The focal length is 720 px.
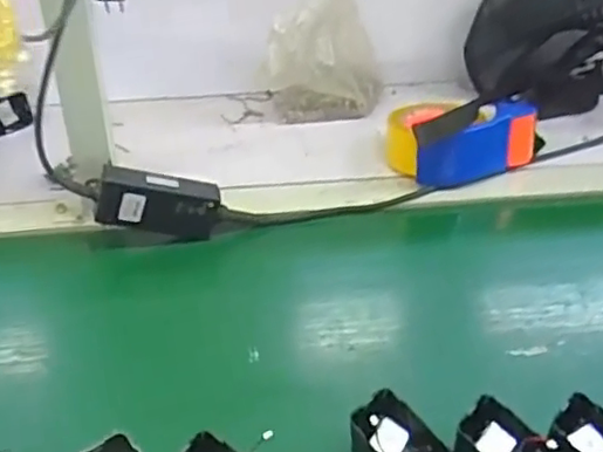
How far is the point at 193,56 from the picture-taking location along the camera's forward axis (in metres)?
1.008

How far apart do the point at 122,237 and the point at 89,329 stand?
0.575 feet

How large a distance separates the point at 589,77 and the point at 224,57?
499 millimetres

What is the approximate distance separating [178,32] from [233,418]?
53.4 cm

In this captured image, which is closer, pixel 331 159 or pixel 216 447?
pixel 216 447

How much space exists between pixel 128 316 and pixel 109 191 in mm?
239

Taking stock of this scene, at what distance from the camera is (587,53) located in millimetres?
1005

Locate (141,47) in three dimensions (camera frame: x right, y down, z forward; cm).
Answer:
(-21.6, -24.0, 95.9)

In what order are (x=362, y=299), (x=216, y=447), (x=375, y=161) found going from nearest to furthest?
(x=216, y=447)
(x=375, y=161)
(x=362, y=299)

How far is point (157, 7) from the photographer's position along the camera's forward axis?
97.6 cm

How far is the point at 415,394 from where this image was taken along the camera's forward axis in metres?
0.943

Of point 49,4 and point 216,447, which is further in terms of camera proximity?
point 49,4

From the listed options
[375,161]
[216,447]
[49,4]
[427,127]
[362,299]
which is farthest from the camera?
[362,299]

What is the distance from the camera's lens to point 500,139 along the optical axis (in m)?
0.777

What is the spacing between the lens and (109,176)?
2.187 feet

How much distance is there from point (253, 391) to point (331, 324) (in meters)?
0.138

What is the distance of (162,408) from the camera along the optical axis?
0.908 meters

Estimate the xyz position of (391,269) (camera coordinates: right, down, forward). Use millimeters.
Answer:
(114, 56, 913)

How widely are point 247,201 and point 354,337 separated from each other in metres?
0.278

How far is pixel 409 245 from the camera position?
0.886 meters

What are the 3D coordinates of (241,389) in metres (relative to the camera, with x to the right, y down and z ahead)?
(-0.079, 0.217, 0.947)

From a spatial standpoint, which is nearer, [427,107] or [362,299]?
[427,107]

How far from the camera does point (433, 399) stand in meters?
0.938
